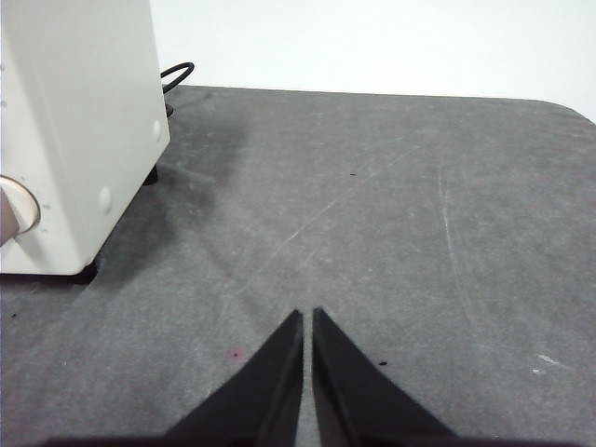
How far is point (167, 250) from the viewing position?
330mm

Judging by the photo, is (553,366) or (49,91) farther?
(553,366)

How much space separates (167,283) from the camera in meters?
0.299

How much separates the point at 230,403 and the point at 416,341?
0.214 meters

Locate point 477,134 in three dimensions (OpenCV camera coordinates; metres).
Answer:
(0.229, -0.117, 0.562)

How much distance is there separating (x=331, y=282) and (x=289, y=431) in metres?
0.216

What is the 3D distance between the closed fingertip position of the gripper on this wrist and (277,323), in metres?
0.155

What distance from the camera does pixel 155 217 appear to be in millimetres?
366

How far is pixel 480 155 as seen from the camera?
506 mm

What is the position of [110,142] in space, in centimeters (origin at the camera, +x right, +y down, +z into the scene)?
(-13.3, -5.4, 28.7)

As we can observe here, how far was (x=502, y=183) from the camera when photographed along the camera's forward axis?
0.448m

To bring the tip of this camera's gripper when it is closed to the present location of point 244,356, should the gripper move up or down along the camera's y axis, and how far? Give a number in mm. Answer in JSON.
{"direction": "down", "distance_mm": 50}

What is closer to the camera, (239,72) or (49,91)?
(49,91)

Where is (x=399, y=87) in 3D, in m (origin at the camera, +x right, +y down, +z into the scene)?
(0.152, -0.220, 0.683)

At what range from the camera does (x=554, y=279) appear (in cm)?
32.1

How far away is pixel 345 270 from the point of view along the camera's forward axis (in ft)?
1.049

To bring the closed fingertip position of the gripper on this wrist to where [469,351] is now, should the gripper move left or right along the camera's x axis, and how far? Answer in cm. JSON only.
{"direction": "right", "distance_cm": 10.1}

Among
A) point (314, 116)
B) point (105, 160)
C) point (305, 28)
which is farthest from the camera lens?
point (305, 28)

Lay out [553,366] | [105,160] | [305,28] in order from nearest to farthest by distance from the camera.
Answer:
[553,366]
[105,160]
[305,28]

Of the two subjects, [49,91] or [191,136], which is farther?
[191,136]

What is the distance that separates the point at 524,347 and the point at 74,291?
0.297 metres

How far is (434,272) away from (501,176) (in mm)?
203

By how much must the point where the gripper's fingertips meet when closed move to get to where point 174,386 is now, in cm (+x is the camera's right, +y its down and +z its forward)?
(-7.3, 6.1, 10.9)

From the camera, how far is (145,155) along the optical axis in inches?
13.97

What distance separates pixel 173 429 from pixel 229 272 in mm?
247

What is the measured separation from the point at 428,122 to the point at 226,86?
1.065 ft

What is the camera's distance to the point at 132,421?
0.215 m
